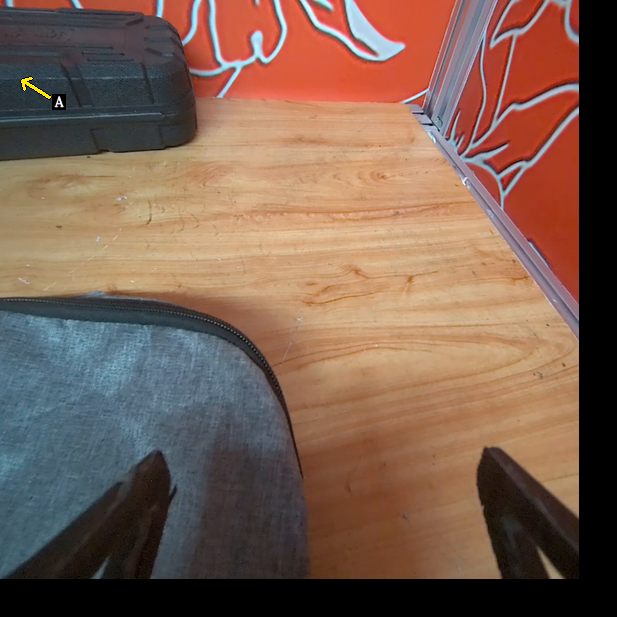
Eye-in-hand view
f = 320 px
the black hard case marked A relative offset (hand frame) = left 8.4 inches; up 4.0 inches; forward 8.1 inches
